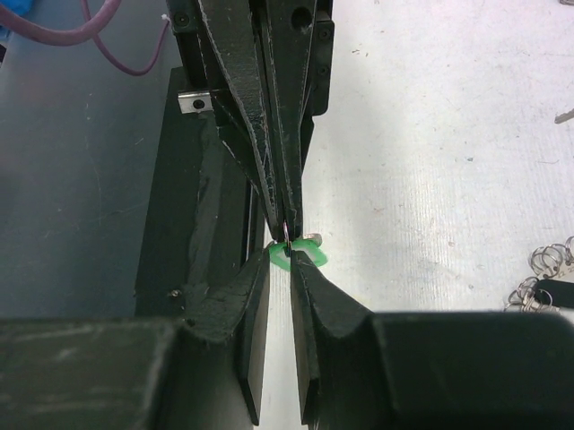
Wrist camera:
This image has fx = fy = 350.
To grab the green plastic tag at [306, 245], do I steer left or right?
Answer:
Right, no doubt.
